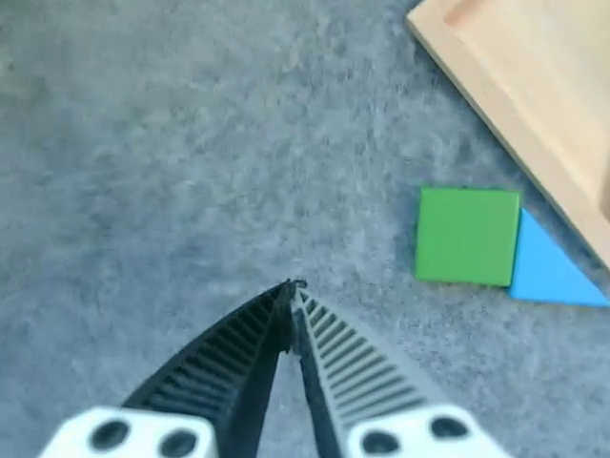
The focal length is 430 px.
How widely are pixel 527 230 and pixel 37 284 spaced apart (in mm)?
219

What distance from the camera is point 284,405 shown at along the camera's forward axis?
0.194m

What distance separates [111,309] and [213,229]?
0.213 ft

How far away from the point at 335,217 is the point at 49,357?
160 mm

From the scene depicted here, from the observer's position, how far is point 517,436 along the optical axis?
176 mm

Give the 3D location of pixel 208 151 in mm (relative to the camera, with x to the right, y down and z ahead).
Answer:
(-41, -34, 186)

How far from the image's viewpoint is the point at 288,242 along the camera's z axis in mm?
184

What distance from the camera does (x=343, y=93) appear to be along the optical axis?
0.173m

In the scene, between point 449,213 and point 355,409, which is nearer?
point 355,409

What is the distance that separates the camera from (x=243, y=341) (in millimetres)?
102

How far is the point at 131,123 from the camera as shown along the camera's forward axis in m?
0.191

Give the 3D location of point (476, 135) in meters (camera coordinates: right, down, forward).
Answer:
(0.066, -0.037, 0.165)

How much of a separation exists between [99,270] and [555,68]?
20.7 centimetres

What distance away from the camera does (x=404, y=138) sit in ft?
0.559

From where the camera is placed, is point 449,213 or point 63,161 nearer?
point 449,213

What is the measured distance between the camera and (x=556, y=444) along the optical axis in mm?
174

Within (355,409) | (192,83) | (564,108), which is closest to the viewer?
(355,409)

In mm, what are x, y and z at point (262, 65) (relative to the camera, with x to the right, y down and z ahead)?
(-17, -68, 178)

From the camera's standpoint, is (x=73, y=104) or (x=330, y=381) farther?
(x=73, y=104)

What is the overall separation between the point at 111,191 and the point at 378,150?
0.398ft

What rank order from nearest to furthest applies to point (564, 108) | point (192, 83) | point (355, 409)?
point (355, 409), point (564, 108), point (192, 83)

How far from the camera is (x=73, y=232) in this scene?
20.3 cm

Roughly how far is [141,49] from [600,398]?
9.31 inches
